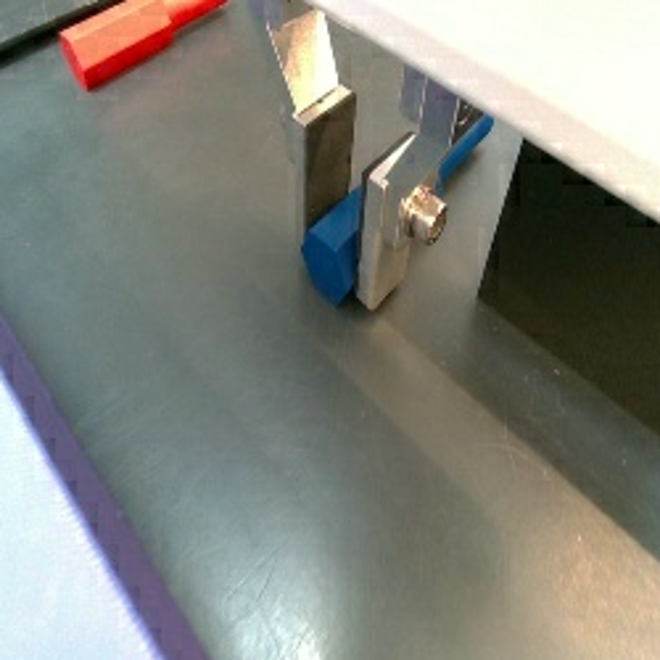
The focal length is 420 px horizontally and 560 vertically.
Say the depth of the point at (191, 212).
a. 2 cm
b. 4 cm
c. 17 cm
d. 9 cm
c
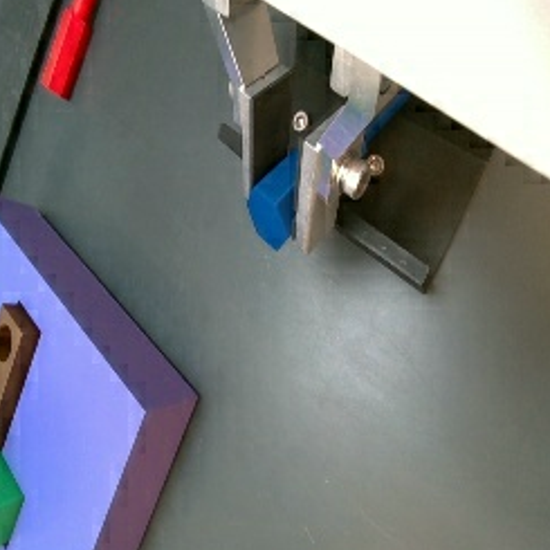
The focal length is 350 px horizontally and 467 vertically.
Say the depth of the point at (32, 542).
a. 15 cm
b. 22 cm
b
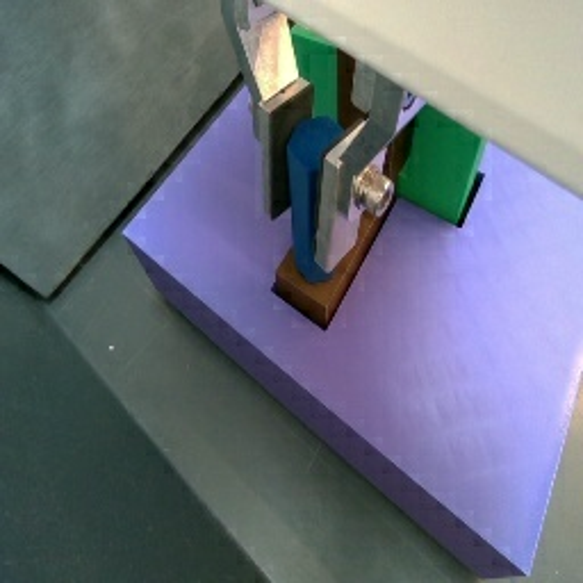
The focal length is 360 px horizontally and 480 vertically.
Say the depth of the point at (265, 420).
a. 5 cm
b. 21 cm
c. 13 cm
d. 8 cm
b
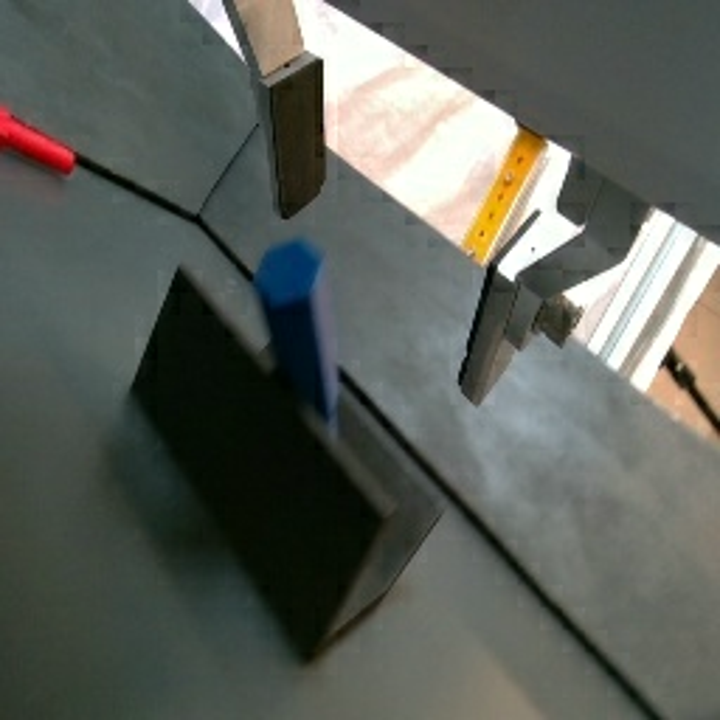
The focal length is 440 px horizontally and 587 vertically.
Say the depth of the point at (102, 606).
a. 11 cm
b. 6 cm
a
